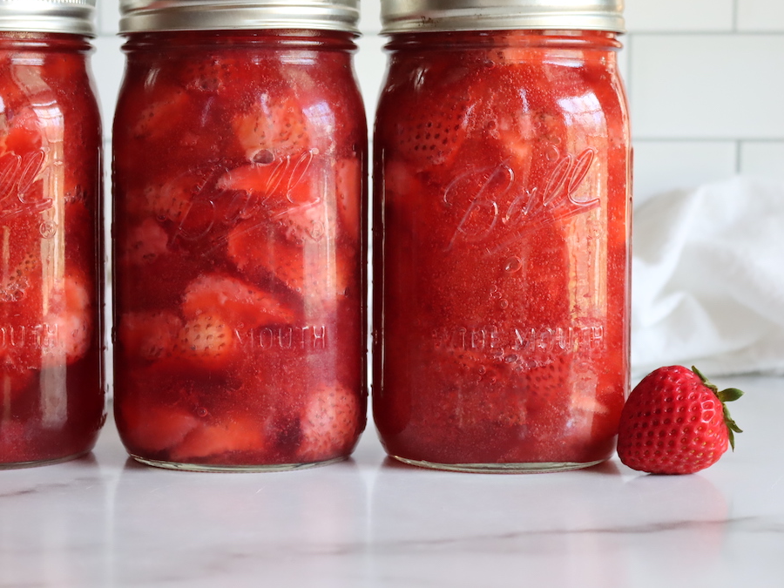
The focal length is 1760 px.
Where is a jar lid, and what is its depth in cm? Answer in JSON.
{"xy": [503, 7], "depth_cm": 63.9}
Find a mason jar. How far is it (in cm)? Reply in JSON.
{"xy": [503, 225], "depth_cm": 64.1}
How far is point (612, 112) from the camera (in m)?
0.649
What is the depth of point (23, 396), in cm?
65.3
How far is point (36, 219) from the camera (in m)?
0.650
